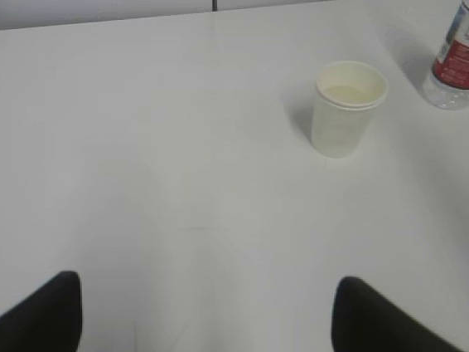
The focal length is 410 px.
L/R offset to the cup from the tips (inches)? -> right 6.1 inches
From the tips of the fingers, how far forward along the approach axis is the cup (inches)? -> 13.8 inches
